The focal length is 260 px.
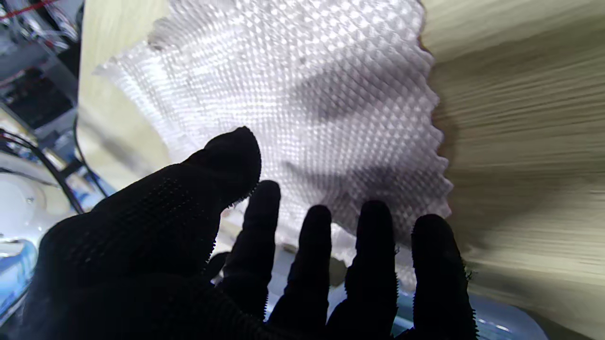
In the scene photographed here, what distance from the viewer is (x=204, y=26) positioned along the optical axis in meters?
0.122

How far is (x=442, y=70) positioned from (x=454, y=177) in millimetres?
49

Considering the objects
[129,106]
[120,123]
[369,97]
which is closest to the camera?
[369,97]

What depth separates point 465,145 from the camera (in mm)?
99

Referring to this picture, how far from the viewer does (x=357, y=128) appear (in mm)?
117

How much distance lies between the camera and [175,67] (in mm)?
156

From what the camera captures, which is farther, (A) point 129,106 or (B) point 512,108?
(A) point 129,106

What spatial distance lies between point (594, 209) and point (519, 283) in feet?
0.216

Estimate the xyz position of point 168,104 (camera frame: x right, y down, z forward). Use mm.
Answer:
(-94, -52, 192)

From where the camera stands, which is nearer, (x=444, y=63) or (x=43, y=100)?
(x=444, y=63)

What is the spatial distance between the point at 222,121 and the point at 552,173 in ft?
0.537

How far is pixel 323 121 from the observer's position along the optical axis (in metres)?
0.125

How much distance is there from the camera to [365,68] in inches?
3.77

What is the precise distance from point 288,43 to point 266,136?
62 millimetres

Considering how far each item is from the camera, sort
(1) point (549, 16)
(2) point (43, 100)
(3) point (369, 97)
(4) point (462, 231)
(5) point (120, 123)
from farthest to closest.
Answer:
(2) point (43, 100) → (5) point (120, 123) → (4) point (462, 231) → (3) point (369, 97) → (1) point (549, 16)

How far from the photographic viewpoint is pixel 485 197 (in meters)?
0.110

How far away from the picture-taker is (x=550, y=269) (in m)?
0.118

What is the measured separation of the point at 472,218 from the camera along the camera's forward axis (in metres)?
0.122

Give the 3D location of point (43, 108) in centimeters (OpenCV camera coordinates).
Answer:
(-200.5, -53.0, 203.8)

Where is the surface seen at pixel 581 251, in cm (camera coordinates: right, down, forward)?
(11.8, 3.1, 10.3)

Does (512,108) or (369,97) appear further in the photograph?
(369,97)

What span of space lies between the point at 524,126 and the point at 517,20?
3.4 centimetres
